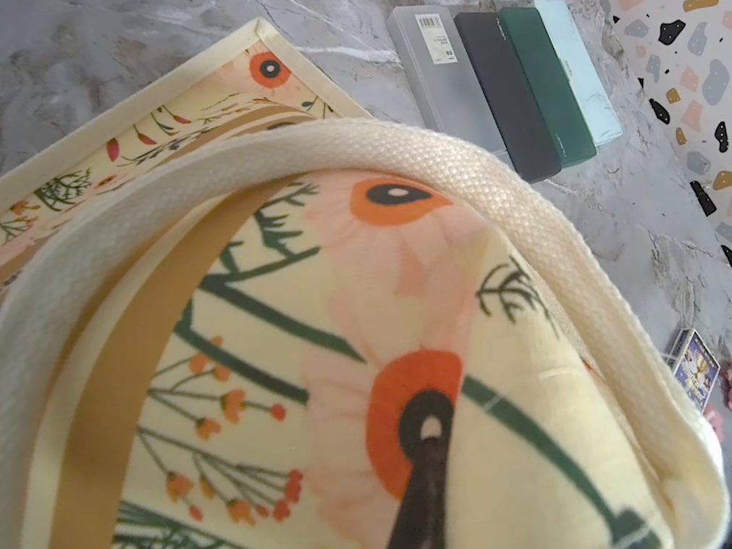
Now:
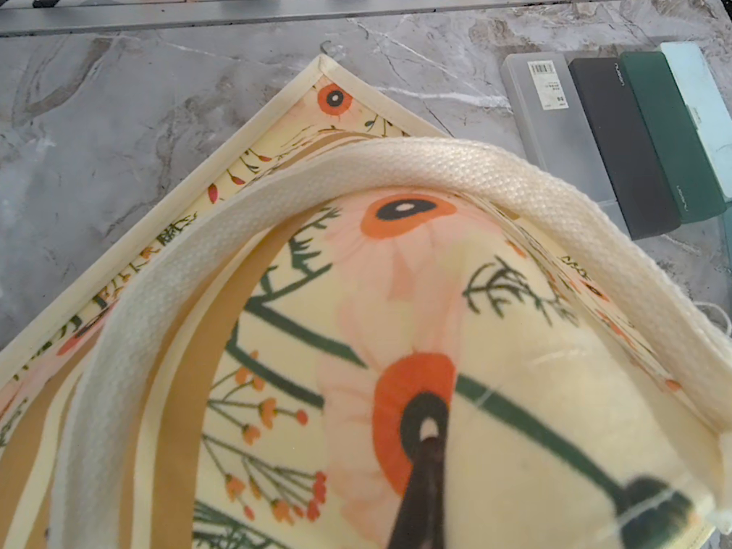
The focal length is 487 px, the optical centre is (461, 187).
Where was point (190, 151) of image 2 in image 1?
[26, 118]
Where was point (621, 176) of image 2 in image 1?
[507, 126]
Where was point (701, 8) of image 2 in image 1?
out of view
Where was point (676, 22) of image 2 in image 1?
out of view
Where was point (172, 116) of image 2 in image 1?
out of view
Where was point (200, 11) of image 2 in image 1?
out of view
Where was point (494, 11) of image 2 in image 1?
out of view
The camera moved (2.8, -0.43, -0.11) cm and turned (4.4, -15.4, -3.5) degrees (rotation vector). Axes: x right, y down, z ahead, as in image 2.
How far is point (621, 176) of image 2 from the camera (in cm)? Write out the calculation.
In image 1: (507, 126)
Lens distortion: small
Corrected for the turn = (507, 126) rotated by (-4.4, 15.4, 3.5) degrees = (648, 168)
Parallax in x = 648 - 621 = 27 px
Pixels from centre = 648 - 461 = 187 px
Depth = (focal length * move right - pixels from centre * move ahead) / parallax = (487 * 2.8 - 187 * (-0.11)) / 27 = (1363.6 - (-20.57)) / 27 = 1384.17 / 27 = 51.3 cm
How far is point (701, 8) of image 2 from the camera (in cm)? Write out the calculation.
In image 1: out of view, so can't triangulate
Estimated depth: about 69.9 cm
